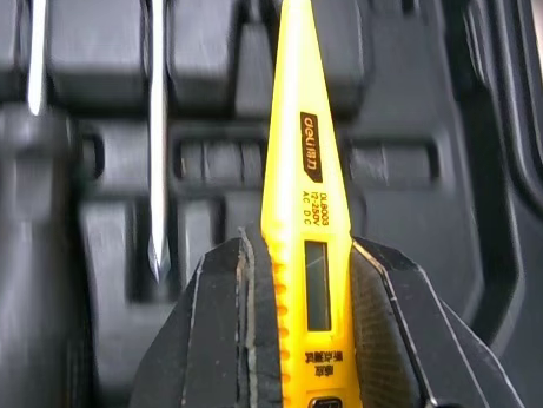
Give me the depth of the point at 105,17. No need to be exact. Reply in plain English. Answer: The scene depth at the point at 105,17 is 11 centimeters.
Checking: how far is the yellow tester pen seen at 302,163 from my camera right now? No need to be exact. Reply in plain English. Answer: The camera is separated from the yellow tester pen seen at 302,163 by 10 centimeters.
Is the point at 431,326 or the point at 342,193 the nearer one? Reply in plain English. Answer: From the camera's viewpoint, the closer of the point at 431,326 and the point at 342,193 is the point at 431,326.
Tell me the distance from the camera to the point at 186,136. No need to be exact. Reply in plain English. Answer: The point at 186,136 sits 12 centimeters from the camera.
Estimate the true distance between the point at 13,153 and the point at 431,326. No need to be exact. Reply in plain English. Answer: The 3D distance between the point at 13,153 and the point at 431,326 comes to 9 centimeters.
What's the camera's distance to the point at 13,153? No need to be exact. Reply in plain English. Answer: The picture puts the point at 13,153 at a depth of 10 centimeters.
